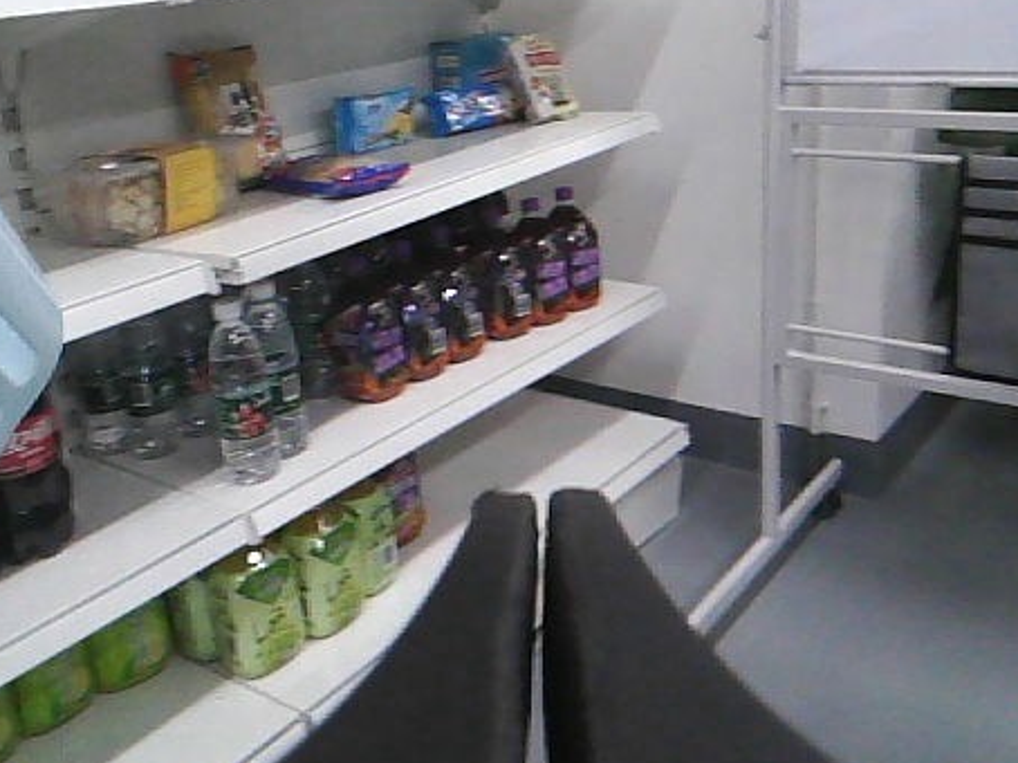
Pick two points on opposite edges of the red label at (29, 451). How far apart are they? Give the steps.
Real size ≈ 7.0 cm
Opposite edges: (10, 475), (55, 421)
Apparent size = √((55 - 10)² + (475 - 421)²) = 70 px
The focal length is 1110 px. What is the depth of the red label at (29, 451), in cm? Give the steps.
Depth = focal length × real size / apparent size = 1110 × 7.0 / 70 = 111.0 cm
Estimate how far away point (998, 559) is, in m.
1.69
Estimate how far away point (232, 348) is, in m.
1.24
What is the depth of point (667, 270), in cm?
209.0
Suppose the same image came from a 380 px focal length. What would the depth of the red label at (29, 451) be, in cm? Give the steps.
Depth = focal length × real size / apparent size = 380 × 7.0 / 70 = 38.0 cm
